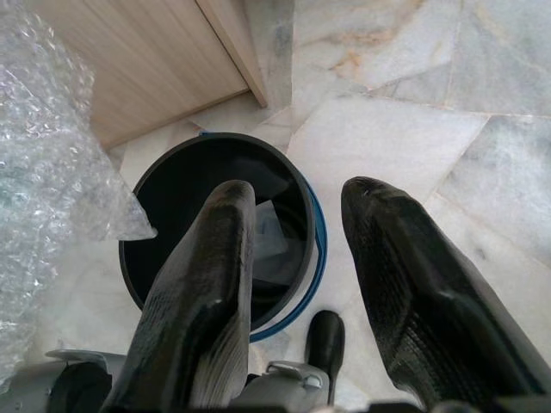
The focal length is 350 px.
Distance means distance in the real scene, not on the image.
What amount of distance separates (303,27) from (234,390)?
91.3cm

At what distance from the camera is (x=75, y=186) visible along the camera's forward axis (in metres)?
0.193

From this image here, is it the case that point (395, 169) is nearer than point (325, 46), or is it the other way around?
point (395, 169)

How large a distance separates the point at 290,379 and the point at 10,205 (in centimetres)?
31.9

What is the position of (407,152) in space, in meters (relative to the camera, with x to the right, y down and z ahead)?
(0.267, -0.108, 0.711)

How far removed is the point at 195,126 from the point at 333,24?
0.416 metres

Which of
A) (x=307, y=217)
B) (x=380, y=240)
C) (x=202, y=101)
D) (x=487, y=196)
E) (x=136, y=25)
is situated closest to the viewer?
(x=380, y=240)

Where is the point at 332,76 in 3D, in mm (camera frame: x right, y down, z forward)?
(128, -296, 797)

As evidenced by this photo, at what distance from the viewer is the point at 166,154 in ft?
1.720

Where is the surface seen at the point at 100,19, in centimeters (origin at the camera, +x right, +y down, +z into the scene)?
(-26.2, -27.7, 51.4)

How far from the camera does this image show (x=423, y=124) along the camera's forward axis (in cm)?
71.8

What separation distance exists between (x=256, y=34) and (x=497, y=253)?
73.3cm

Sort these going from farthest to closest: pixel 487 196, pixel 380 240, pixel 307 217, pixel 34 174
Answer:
pixel 487 196 > pixel 307 217 > pixel 34 174 > pixel 380 240

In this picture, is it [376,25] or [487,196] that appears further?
[376,25]

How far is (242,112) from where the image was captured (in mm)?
839

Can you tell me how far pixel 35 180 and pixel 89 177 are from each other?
28mm

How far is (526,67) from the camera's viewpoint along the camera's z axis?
696 mm

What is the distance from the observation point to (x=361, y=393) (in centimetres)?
62.3

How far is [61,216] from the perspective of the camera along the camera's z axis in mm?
182

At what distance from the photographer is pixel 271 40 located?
0.867 metres

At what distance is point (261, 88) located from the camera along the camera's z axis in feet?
2.550

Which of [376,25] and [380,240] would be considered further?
[376,25]

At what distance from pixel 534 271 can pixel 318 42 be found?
0.650 metres
